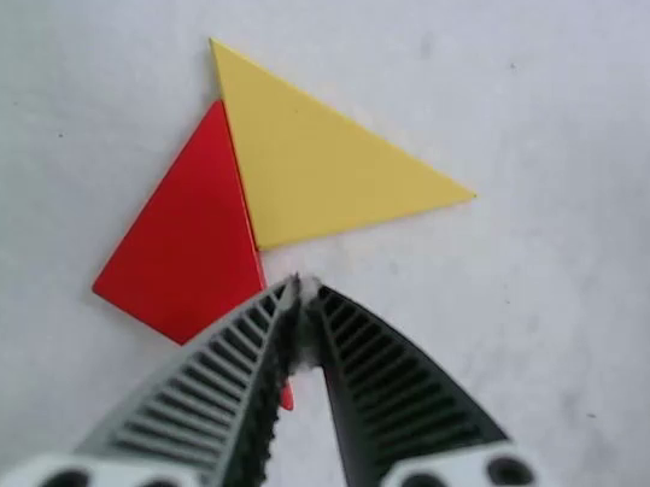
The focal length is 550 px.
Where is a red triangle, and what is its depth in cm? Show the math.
Position in the image: (181, 240)
Opposite edges: (153, 194), (260, 264)
Apparent size = sqrt((260 - 153)**2 + (264 - 194)**2) = 128 px
Actual size ~ 3.7 cm
Distance from the camera = focal length * actual size / apparent size = 550 * 3.7 / 128 = 15.9 cm
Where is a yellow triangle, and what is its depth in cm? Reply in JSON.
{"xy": [314, 166], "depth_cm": 15.6}
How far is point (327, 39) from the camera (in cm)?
16.3
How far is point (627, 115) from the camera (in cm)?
16.0
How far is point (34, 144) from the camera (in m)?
0.163
